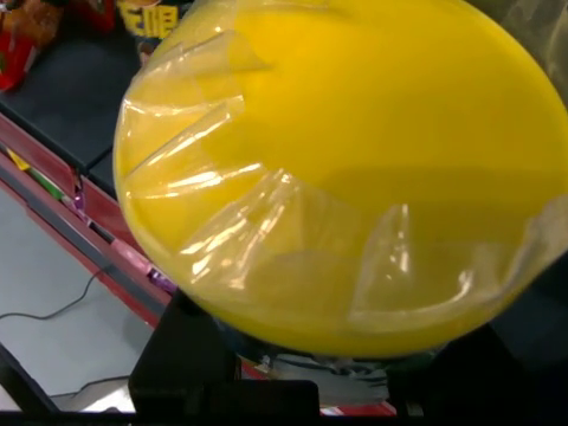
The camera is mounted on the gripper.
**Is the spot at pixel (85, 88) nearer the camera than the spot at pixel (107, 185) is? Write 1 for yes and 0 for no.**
0

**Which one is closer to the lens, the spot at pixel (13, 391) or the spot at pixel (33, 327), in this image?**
spot at pixel (13, 391)

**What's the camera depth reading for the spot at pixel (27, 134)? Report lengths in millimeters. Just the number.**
412

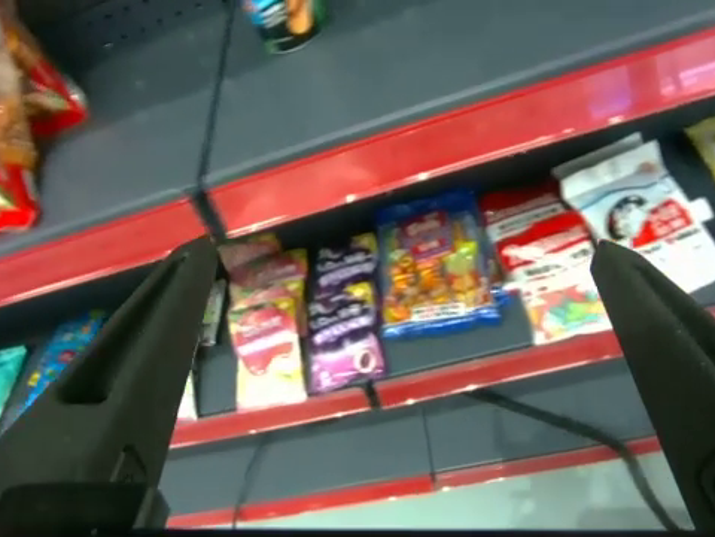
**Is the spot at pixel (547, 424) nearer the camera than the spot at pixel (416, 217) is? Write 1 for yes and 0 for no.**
0

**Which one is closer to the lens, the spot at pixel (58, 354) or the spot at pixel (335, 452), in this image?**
spot at pixel (58, 354)

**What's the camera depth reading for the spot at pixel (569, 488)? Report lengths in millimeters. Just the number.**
927

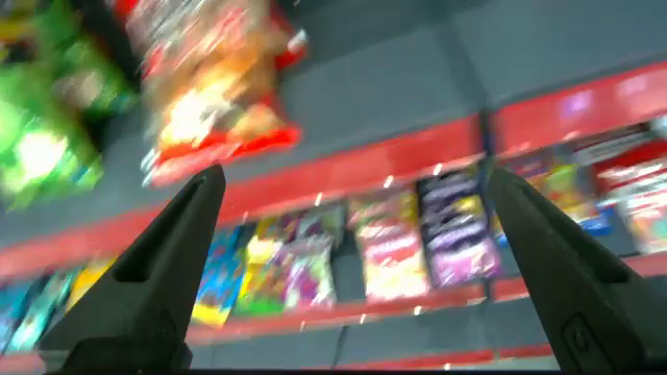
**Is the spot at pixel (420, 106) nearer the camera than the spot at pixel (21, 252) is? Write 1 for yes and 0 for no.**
1

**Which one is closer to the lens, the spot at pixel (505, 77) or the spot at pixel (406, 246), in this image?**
spot at pixel (505, 77)

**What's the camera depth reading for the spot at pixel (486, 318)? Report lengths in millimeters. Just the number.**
892

